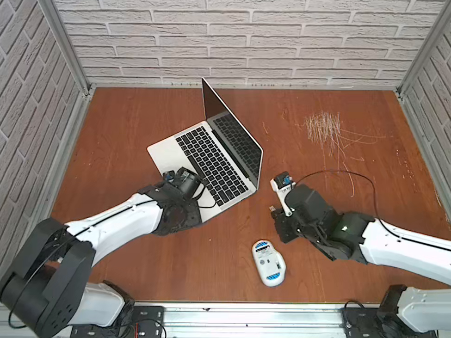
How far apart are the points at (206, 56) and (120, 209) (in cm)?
72.0
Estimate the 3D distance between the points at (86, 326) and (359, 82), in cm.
113.7
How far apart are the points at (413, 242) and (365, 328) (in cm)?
35.6
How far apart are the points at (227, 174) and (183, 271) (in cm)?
29.0
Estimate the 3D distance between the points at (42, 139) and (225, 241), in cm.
62.1
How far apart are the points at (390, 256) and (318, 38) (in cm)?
75.1
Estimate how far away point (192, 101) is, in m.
1.194
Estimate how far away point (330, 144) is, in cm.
107.8
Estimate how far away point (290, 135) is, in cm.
110.2
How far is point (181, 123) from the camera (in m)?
1.127
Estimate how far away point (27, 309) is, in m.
0.424
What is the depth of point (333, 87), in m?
1.278
